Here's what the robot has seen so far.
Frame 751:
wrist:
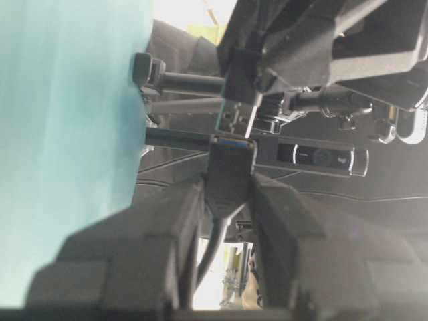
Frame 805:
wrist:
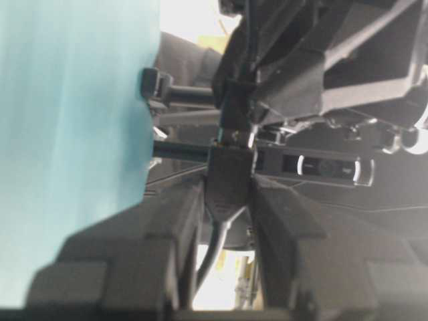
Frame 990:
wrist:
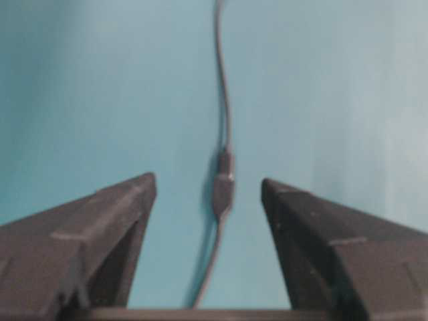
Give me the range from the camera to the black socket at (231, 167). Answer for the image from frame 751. roughly 0.156m
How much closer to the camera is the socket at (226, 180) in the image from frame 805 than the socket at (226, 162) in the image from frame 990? 0.174m
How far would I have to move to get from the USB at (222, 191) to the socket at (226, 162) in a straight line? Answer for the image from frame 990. roughly 0.023m
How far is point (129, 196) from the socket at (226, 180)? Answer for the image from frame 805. roughly 0.335m
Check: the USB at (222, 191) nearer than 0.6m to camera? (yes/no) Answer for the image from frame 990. yes
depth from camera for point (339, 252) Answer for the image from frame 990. roughly 0.079m
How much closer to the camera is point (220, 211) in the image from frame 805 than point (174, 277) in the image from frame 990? 0.157m
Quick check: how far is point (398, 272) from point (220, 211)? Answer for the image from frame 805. roughly 0.093m
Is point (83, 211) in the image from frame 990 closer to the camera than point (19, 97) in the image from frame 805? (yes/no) yes
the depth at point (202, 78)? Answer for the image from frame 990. roughly 0.355m
